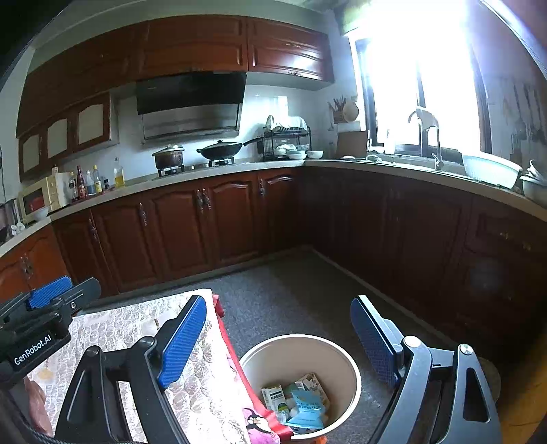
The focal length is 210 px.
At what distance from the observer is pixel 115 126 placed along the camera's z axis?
1.163 meters

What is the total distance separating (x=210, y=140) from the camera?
5.462 feet

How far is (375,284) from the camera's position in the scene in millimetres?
1206

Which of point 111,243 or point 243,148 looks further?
point 243,148

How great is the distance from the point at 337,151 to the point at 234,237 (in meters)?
1.302

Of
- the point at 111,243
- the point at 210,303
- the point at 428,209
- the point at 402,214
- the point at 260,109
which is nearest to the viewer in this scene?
the point at 210,303

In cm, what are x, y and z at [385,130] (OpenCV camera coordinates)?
(95.0, -97.2, 146.1)

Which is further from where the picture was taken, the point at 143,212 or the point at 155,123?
the point at 155,123

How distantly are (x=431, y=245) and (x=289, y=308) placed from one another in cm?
86.5

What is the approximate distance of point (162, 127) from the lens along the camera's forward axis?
4.611 feet

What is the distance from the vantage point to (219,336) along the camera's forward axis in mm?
378

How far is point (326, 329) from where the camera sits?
3.433ft

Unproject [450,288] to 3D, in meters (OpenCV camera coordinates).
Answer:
(0.807, 0.210, 0.714)

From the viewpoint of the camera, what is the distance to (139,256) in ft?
4.067

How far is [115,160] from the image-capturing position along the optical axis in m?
1.225

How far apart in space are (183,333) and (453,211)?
0.972m

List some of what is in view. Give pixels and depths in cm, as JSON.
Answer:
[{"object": "sink tap", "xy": [438, 162], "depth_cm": 90.4}, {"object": "cream trash bin", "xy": [352, 362], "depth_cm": 38.9}, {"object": "pale embossed cloth", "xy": [113, 328], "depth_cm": 37.6}, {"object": "pot", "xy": [169, 157], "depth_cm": 128.3}, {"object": "wok", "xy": [222, 148], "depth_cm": 143.4}, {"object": "blue packet", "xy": [304, 406], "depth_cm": 39.5}]

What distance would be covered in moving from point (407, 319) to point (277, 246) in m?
1.127
